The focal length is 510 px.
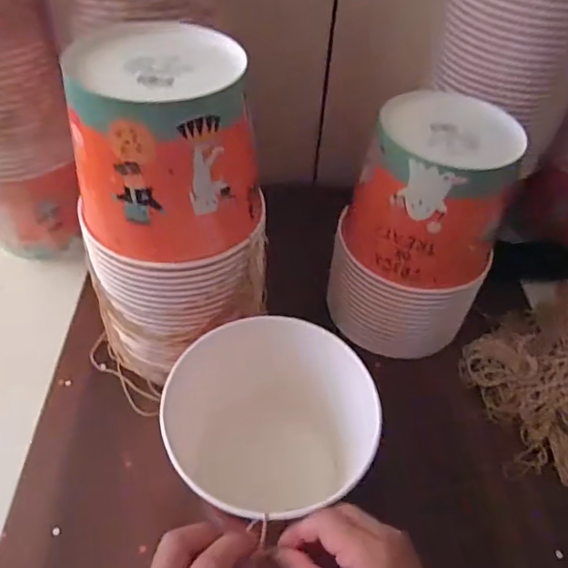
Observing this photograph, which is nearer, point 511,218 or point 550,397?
point 550,397

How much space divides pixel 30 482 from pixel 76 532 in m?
0.07

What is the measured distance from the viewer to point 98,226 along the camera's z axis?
16.15 inches

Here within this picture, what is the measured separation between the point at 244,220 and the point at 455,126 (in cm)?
21.4

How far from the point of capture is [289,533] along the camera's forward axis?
0.33 meters

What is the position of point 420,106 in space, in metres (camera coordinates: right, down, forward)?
(0.128, -0.167, 0.477)

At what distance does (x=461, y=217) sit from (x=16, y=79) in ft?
1.43

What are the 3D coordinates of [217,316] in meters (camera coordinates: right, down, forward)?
(-0.062, 0.030, 0.472)

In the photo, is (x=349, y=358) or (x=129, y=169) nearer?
(x=129, y=169)

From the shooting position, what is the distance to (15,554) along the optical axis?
419 millimetres

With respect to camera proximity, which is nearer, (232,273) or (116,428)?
(232,273)

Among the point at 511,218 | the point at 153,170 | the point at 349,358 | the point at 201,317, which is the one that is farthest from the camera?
the point at 511,218

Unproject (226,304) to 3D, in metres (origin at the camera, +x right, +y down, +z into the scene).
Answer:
(-0.053, 0.019, 0.468)

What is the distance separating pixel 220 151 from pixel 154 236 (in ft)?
0.27

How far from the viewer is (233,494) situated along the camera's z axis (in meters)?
0.45

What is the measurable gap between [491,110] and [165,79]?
0.30 meters

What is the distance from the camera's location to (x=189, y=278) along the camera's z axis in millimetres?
428

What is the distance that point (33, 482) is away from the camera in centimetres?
45.9

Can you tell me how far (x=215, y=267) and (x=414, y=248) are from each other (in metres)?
0.18

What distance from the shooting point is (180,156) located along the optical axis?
352 millimetres

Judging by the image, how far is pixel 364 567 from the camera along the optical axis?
306mm

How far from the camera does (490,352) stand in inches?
21.49

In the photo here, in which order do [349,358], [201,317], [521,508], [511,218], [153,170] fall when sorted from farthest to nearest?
1. [511,218]
2. [521,508]
3. [201,317]
4. [349,358]
5. [153,170]
